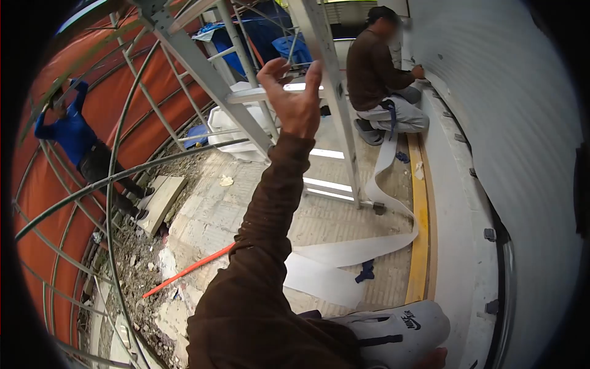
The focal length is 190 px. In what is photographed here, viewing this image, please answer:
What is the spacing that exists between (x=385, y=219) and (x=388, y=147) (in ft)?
1.962

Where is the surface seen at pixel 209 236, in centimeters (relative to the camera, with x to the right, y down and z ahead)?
(-58.6, 29.6, 109.2)

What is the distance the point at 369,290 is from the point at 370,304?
0.217 feet

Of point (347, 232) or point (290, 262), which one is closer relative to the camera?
point (290, 262)

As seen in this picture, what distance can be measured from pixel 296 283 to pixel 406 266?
1.738 feet

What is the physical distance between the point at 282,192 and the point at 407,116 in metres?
1.039

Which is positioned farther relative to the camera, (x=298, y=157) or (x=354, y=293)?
(x=354, y=293)

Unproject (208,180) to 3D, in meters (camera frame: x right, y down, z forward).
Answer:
(-0.777, -0.085, 1.469)

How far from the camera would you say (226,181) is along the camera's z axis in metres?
1.399

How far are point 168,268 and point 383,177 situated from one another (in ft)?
5.312

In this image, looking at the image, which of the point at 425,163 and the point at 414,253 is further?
the point at 425,163

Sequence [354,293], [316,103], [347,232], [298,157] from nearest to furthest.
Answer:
[316,103] → [298,157] → [354,293] → [347,232]

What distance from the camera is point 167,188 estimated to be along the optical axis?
1515mm

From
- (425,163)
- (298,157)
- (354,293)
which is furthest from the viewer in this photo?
(425,163)

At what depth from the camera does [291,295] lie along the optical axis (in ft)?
2.580

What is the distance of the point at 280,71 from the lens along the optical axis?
0.887ft

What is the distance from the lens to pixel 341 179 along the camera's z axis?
3.736 feet

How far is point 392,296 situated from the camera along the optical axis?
26.51 inches

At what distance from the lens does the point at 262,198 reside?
1.034ft

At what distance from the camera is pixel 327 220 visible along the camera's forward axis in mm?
1010

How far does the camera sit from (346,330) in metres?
0.373

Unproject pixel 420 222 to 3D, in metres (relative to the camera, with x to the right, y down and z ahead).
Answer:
(0.643, 0.169, 0.853)

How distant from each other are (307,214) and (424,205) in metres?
0.687
